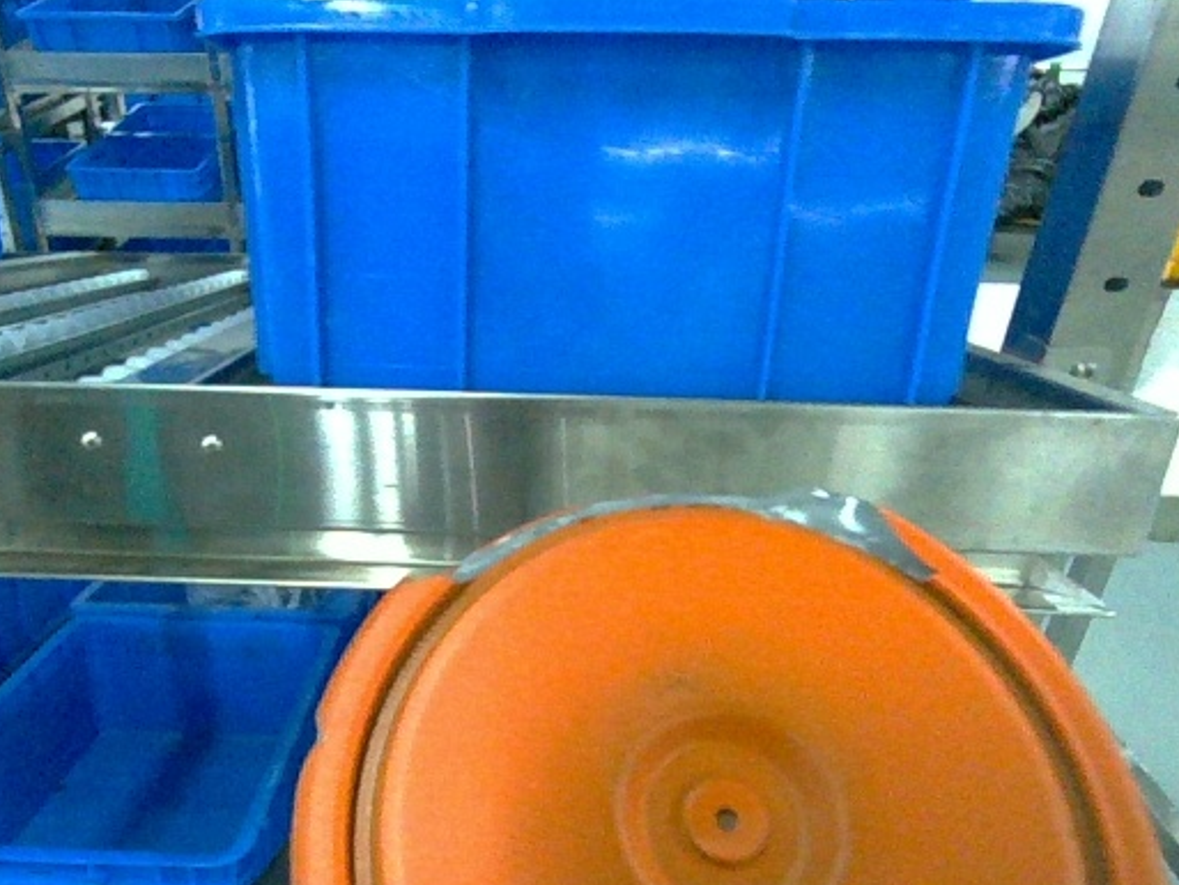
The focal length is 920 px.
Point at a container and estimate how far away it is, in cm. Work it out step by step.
Pixel: (532, 191)
Endpoints: (244, 191), (993, 201)
Apparent size = √((993 - 244)² + (201 - 191)²) = 749 px
True size ≈ 31.9 cm
Distance = focal length × true size / apparent size = 920 × 31.9 / 749 = 39.2 cm
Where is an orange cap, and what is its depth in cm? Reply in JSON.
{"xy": [695, 801], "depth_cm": 8.0}
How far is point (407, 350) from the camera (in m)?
0.418
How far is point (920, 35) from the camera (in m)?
0.351
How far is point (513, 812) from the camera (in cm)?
7.9
